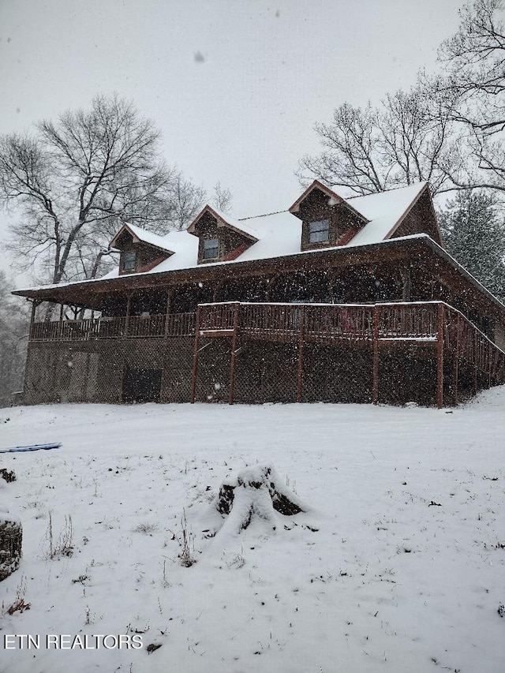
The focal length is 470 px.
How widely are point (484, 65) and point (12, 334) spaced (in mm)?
50197

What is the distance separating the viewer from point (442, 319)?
12789 mm

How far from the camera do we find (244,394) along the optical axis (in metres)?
17.2

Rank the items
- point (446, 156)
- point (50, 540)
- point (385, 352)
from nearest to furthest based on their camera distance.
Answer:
point (50, 540)
point (385, 352)
point (446, 156)

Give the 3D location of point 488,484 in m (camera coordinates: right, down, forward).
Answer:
(3.13, 1.96, 6.18)

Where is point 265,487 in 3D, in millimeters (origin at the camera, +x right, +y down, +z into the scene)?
(156, 1816, 5594)

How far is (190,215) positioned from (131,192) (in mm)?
5305

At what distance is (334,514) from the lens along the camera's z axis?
550 centimetres

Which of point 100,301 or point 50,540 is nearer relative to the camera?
point 50,540

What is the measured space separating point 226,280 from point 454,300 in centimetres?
966

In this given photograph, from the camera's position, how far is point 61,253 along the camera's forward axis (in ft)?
120

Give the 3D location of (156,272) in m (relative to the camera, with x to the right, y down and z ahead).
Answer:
(-4.09, -2.73, 19.92)

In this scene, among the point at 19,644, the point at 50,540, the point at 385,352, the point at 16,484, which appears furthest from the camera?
the point at 385,352

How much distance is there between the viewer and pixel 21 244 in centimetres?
3303

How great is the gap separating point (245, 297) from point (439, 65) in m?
14.7

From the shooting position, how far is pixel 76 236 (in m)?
33.3

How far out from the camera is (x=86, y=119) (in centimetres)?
3297

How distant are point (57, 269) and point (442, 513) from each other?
32.8m

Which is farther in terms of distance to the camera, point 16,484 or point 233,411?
point 233,411

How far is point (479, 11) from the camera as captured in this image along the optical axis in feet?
69.1

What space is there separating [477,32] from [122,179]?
76.1 feet

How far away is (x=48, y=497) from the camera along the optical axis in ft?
22.3

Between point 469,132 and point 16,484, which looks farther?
point 469,132
